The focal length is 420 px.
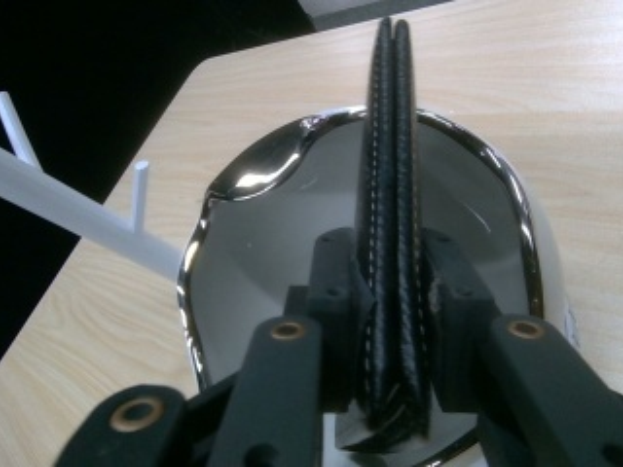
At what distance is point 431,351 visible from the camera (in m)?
0.08

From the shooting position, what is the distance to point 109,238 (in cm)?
25.0

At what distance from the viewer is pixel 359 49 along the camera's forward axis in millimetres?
382

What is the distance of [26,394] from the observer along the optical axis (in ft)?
1.32

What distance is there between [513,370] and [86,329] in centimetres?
41.6

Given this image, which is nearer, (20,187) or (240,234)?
(240,234)

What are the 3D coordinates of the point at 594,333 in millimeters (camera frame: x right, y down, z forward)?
(119, 42, 168)

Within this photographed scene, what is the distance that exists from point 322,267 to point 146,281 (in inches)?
12.87

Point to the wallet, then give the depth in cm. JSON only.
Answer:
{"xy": [392, 195], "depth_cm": 9.5}

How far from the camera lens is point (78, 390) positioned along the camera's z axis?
35.7 centimetres

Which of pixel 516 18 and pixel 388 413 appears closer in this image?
pixel 388 413

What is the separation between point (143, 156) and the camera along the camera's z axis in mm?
523

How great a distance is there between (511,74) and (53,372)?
1.460ft

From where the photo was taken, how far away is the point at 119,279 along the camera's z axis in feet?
1.34

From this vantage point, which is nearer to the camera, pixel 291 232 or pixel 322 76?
pixel 291 232

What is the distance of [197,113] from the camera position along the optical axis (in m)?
0.50

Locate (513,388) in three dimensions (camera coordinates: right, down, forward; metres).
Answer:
(0.029, 0.022, 0.059)

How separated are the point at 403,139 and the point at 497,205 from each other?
51mm
